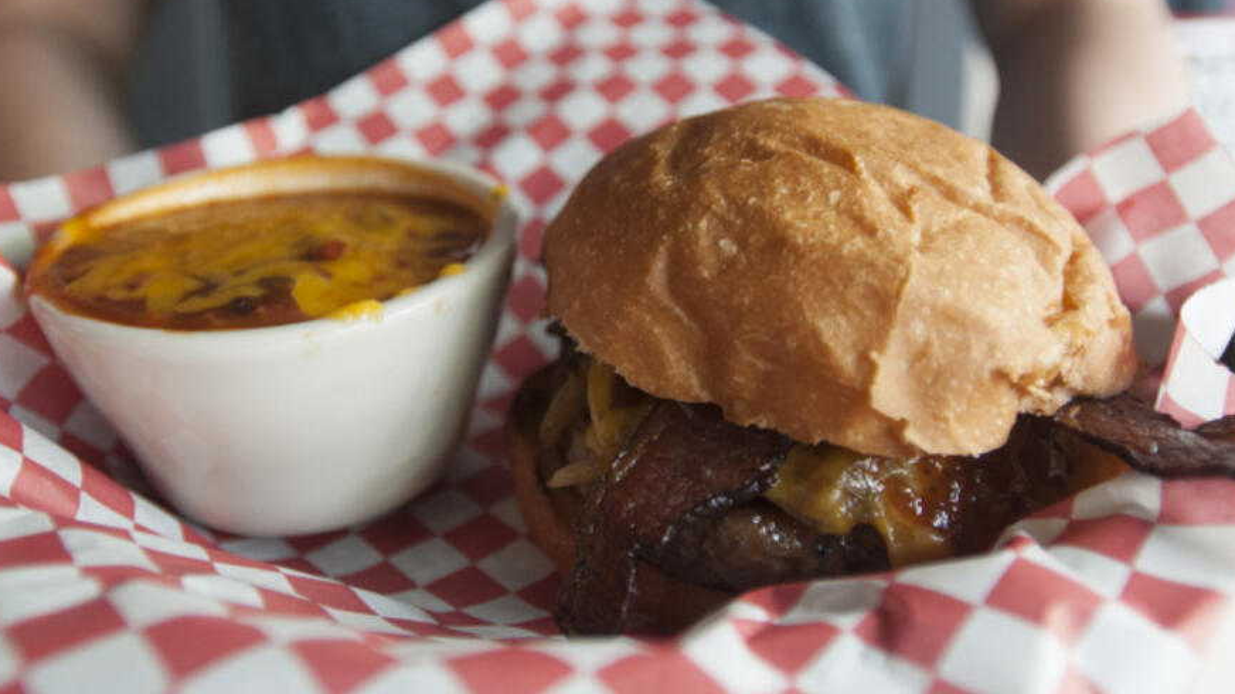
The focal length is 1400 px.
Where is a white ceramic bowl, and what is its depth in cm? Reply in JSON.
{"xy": [299, 377], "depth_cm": 28.0}
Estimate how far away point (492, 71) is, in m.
0.411
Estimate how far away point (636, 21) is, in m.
0.411
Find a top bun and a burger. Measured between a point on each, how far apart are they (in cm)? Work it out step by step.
Top bun: pixel (836, 276), depth ≈ 25.8 cm
Burger: pixel (822, 363), depth ≈ 25.4 cm
Gap in the image plane ≈ 1.6 cm
Depth gap = 25.8 − 25.4 = 0.4 cm
Total distance = √(gap in the image plane² + depth gap²) = √(1.6² + 0.4²) = 1.6 cm
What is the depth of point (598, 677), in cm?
20.6
